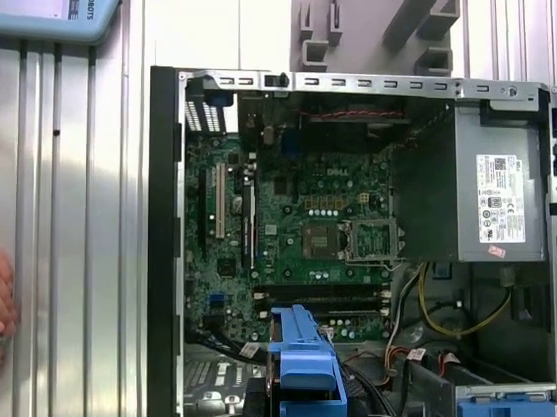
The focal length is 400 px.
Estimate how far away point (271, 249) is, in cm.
46.9
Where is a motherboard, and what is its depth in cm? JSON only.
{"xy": [285, 229], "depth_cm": 47.2}
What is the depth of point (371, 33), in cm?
50.1
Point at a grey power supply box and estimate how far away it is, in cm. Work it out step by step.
Pixel: (470, 179)
Edges: (468, 261), (470, 107)
Size in pixels = sqrt((470 - 468)^2 + (261 - 107)^2) = 154 px
True size: about 13.6 cm
Depth = focal length * true size / size in pixels = 400 * 13.6 / 154 = 35.3 cm
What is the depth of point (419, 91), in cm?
32.9
